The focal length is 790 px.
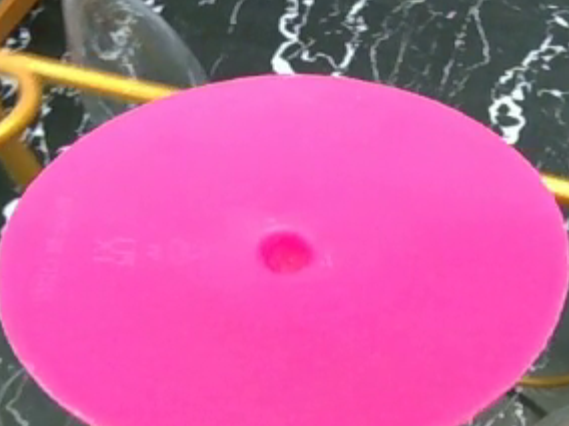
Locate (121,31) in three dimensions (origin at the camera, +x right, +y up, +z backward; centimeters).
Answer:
(-6.1, 6.8, -30.6)

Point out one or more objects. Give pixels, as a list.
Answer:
- magenta wine glass (281, 295)

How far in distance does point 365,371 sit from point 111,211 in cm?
4.3

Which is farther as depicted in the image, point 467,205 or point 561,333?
point 561,333

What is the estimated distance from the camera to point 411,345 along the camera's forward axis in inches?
3.71

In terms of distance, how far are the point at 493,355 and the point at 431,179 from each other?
2.9 cm

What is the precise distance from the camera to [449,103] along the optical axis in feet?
1.83

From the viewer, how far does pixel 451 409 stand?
0.09 m

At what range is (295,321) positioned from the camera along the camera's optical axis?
9.8cm

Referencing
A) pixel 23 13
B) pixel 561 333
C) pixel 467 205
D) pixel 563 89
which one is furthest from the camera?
pixel 23 13

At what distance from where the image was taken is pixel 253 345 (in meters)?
0.10

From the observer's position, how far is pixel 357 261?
0.340ft

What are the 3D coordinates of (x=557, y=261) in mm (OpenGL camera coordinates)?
(35, -6, -98)

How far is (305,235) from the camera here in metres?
0.11

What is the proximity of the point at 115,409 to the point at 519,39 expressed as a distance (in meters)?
0.55

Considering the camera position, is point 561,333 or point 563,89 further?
point 563,89

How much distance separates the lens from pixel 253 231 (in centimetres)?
10.9

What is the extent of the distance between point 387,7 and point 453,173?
53.5 centimetres
